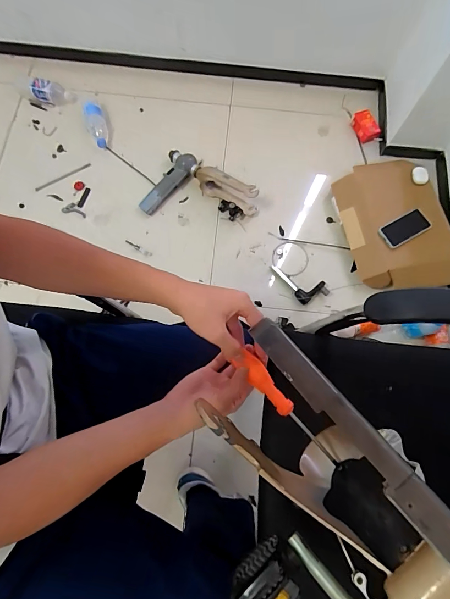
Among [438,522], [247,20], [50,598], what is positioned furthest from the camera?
[247,20]

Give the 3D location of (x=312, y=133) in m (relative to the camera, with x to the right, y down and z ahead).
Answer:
(0.335, -0.637, 1.310)

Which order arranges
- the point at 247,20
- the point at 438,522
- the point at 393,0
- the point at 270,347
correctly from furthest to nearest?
the point at 247,20, the point at 393,0, the point at 270,347, the point at 438,522

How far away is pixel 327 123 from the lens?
4.269 feet

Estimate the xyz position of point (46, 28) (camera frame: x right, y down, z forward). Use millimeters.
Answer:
(-643, -978, 1230)

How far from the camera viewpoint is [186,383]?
48.1 cm

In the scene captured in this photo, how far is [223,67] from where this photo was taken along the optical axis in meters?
1.298

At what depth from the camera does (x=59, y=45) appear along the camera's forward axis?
1264 millimetres

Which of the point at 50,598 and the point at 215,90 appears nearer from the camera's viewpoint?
the point at 50,598

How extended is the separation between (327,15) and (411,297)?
1.250 meters

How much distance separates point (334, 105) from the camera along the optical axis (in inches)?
51.41

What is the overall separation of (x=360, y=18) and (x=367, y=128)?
341mm

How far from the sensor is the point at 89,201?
117.5 centimetres

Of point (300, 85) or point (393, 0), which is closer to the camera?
point (393, 0)

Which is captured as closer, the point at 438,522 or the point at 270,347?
the point at 438,522

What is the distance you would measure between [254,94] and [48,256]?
49.51 inches

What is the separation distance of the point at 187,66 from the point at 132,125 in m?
0.311

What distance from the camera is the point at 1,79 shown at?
1265mm

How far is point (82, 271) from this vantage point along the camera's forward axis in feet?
1.273

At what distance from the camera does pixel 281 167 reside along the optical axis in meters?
1.321

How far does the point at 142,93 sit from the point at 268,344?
1307 mm

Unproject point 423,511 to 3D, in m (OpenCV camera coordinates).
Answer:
(0.154, 0.165, 0.265)

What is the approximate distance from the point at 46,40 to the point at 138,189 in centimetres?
67.2
